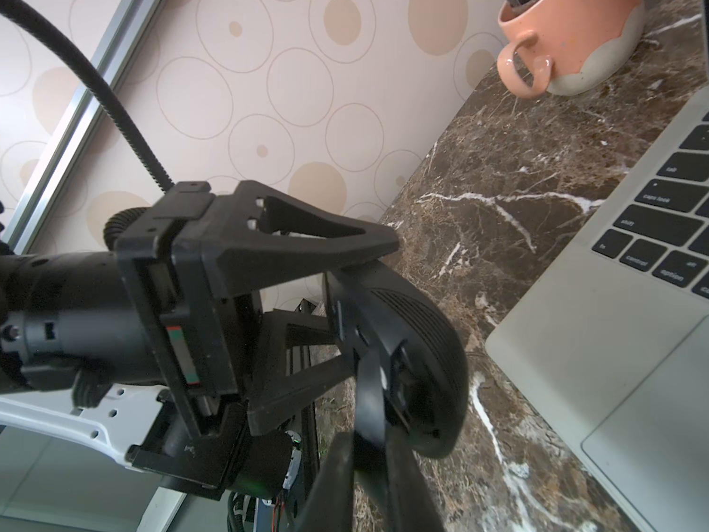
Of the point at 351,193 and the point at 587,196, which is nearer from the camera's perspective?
the point at 587,196

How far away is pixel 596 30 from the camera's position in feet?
0.791

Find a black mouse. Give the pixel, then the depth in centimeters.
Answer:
(419, 355), 10.4 centimeters

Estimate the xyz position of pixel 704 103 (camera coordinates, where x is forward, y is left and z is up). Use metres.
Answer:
(0.183, -0.215, 0.093)

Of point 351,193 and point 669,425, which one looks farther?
point 351,193

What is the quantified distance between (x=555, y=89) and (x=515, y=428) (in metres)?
0.284

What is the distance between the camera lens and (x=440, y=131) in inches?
22.34

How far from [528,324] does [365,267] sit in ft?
0.454

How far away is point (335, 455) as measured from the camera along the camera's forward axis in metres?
0.080

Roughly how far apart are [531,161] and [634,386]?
0.698 ft

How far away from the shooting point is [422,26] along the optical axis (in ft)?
1.651

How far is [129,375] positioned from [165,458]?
196 millimetres

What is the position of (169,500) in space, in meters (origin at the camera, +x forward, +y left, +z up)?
(0.631, 0.356, -0.421)

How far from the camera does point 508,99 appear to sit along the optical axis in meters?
0.385

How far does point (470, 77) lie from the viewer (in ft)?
1.780

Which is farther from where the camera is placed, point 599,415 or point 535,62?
point 535,62

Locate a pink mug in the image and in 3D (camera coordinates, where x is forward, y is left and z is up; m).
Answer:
[571, 47], at (0.251, -0.179, 0.168)

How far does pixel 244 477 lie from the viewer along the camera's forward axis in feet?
1.069

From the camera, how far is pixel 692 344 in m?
0.138
